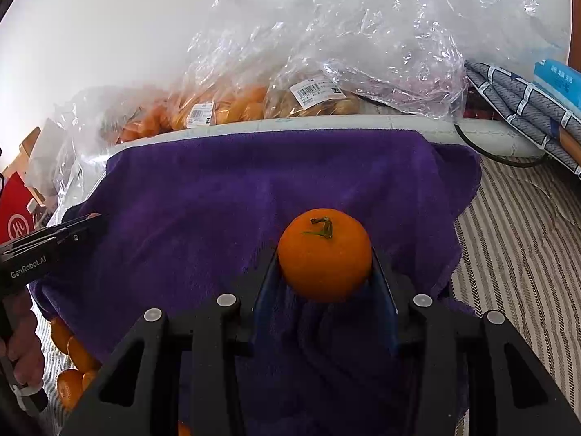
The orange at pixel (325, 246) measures 0.04 meters across.
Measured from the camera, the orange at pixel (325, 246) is 0.10 meters away.
